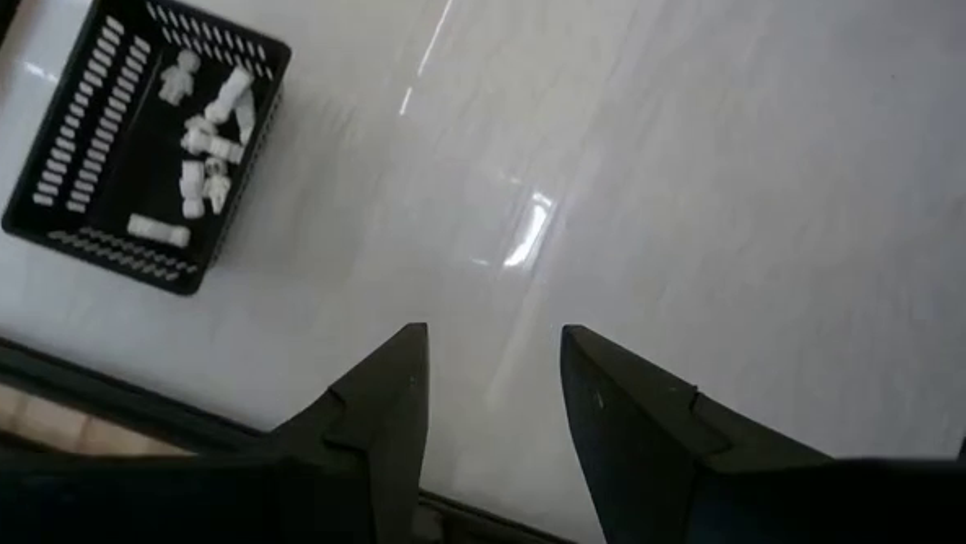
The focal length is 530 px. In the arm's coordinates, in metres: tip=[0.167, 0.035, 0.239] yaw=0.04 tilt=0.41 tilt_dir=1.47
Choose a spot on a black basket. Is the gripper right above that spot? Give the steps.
Black basket: at (103, 166)
Where the gripper would land: (444, 306)
Gap right in the picture ≈ -0.218 m
Gap up in the picture ≈ 0.091 m
Picture right, in the arm's axes = (cos(yaw), sin(yaw)) = (cos(0.04), sin(0.04)) = (0.999, 0.040)
Picture up, in the arm's axes = (-sin(yaw), cos(yaw)) = (-0.040, 0.999)
Move = gap right × picture right + gap up × picture up = -0.218 × (0.999, 0.040) + 0.091 × (-0.040, 0.999) = (-0.221, 0.082) m
New position = tip + move = (0.167, 0.035) + (-0.221, 0.082) = (-0.054, 0.117) m
Length of the move = √((-0.221)² + 0.082²) = 0.236 m
Lined up (within 0.02 m)? 0.236 ≥ 0.02, so no
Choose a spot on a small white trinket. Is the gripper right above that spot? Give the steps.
Small white trinket: at (178, 85)
Where the gripper would land: (444, 306)
Gap right in the picture ≈ -0.170 m
Gap up in the picture ≈ 0.143 m
Picture right, in the arm's axes = (cos(yaw), sin(yaw)) = (cos(0.04), sin(0.04)) = (0.999, 0.040)
Picture up, in the arm's axes = (-sin(yaw), cos(yaw)) = (-0.040, 0.999)
Move = gap right × picture right + gap up × picture up = -0.170 × (0.999, 0.040) + 0.143 × (-0.040, 0.999) = (-0.176, 0.136) m
New position = tip + move = (0.167, 0.035) + (-0.176, 0.136) = (-0.009, 0.171) m
Length of the move = √((-0.176)² + 0.136²) = 0.222 m
Lined up (within 0.02 m)? 0.222 ≥ 0.02, so no
